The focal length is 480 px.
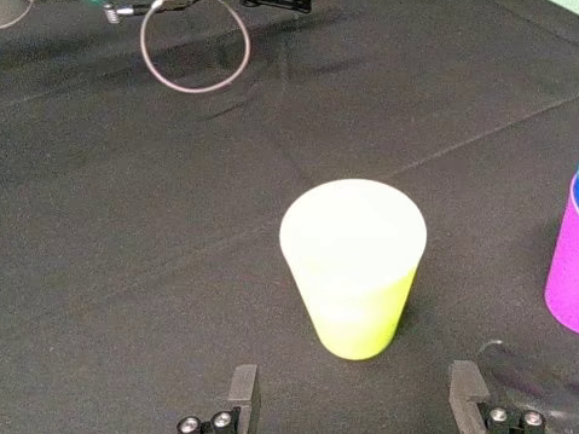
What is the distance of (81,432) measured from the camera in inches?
9.75

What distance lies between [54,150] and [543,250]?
38.4 cm

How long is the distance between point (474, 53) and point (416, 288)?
276 millimetres

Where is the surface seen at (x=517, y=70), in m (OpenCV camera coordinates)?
(0.207, -0.133, 0.417)

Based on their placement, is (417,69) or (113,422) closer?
(113,422)

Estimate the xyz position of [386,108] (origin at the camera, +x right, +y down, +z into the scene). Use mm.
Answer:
(82, -92, 401)

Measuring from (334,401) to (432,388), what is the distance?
0.051m

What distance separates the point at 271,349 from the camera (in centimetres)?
26.5

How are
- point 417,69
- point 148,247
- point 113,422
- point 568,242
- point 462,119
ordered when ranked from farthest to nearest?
point 417,69, point 462,119, point 148,247, point 113,422, point 568,242

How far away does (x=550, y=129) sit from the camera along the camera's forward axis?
1.175 ft

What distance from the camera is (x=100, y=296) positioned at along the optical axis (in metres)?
0.304

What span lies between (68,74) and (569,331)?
19.54 inches

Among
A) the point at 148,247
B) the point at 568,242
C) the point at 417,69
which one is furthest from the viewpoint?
the point at 417,69

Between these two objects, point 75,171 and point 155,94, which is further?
point 155,94

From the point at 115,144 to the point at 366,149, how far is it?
0.209 metres

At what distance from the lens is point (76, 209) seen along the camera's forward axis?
0.361m

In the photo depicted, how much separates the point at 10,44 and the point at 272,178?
0.393m

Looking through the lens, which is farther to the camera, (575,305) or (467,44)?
(467,44)

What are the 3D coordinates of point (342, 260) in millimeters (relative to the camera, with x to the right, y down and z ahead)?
(23, 19, 207)

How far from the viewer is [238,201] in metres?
0.346

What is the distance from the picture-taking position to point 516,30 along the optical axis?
46.3 cm

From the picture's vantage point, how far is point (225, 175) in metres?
0.366

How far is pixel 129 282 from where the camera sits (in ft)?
1.015
